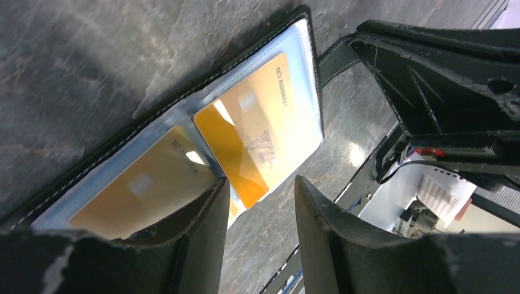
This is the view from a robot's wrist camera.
1. Along the gripper's forward direction, how far do the fingertips have left to the gold plastic credit card at (257, 135)? I need it in inches. Format: JSON
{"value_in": 0.6}
